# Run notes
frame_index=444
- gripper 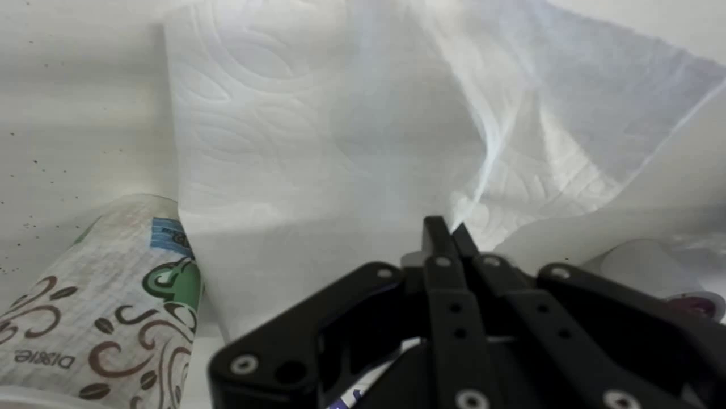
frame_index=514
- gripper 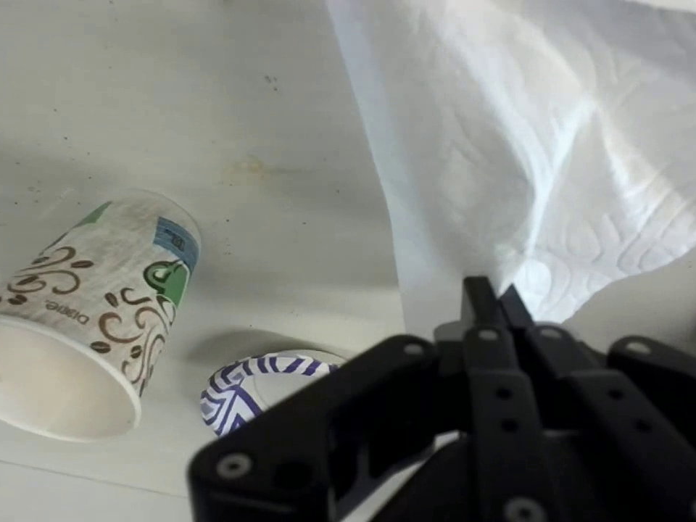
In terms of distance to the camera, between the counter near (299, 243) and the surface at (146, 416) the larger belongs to the surface at (146, 416).
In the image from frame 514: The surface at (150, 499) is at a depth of 581mm.
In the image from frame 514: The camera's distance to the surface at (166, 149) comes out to 290mm.
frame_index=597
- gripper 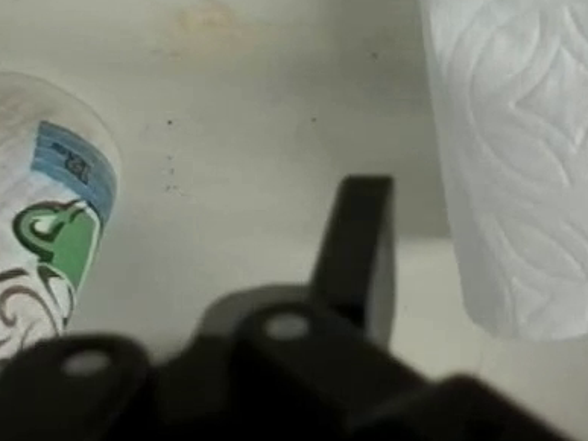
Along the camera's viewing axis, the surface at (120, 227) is 383mm out.
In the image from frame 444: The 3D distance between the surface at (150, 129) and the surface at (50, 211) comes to 86mm.
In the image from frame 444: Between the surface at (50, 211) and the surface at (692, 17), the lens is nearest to the surface at (692, 17).
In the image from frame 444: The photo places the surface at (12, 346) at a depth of 139mm.
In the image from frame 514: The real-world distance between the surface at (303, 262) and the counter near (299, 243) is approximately 15mm.
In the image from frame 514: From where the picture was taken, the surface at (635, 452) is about 77mm away.
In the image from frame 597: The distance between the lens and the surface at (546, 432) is 92mm.
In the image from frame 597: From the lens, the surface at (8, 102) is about 339mm away.
